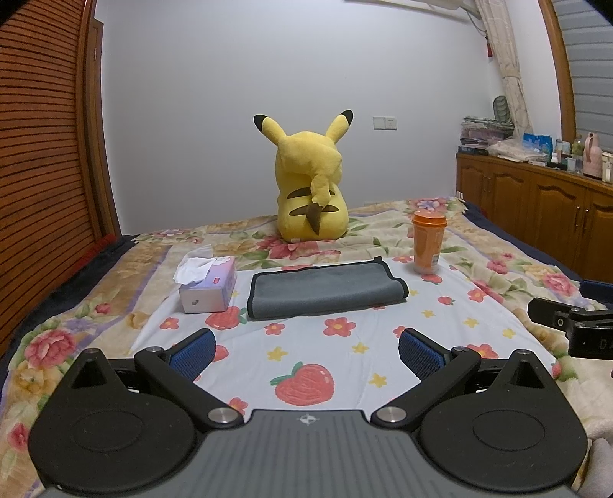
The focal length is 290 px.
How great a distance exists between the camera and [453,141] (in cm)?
179.2

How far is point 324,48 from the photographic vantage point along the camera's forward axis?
147.4 centimetres

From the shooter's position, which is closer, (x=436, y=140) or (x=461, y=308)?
(x=461, y=308)

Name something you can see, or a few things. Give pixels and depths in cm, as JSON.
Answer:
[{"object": "orange cup", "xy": [428, 243], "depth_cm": 58.8}, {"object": "yellow plush toy", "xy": [310, 192], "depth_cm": 86.3}, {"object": "wooden cabinet", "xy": [536, 215], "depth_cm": 116.0}, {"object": "tissue box", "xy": [207, 285], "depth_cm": 50.7}, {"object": "grey towel", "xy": [326, 289], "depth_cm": 55.8}]

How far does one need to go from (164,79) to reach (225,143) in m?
0.666

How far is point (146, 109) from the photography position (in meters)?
1.474

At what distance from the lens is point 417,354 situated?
4.43 inches

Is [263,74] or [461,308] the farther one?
[263,74]

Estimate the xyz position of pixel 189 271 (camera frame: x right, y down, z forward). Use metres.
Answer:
(-0.239, 0.013, 0.534)

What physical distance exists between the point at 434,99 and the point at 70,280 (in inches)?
89.13

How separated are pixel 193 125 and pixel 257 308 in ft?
5.282

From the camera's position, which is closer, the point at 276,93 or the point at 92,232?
the point at 92,232

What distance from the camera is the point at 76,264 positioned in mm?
663

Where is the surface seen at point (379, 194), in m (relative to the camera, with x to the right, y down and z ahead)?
(0.490, -0.495, 1.926)

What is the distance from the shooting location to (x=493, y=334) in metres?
0.396

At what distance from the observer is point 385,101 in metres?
1.658

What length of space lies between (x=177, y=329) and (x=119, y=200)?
176.8 cm

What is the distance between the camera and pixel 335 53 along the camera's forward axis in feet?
4.903
